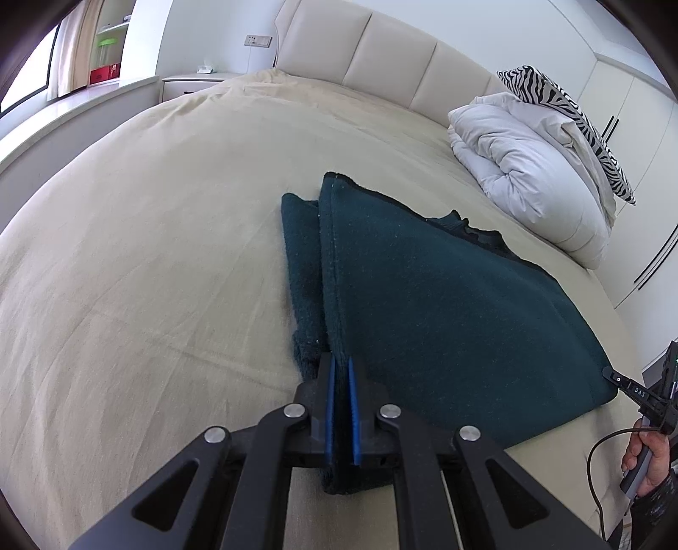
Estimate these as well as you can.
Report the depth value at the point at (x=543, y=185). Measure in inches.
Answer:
Around 16.4 inches
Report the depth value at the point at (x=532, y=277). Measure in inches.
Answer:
Around 11.3 inches
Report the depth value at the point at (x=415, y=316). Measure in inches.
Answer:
Around 6.4 inches
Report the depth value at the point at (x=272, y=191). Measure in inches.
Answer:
Around 8.6 inches
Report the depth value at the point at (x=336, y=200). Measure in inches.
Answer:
Around 8.6 inches
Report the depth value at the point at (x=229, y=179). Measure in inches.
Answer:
Around 8.2 inches
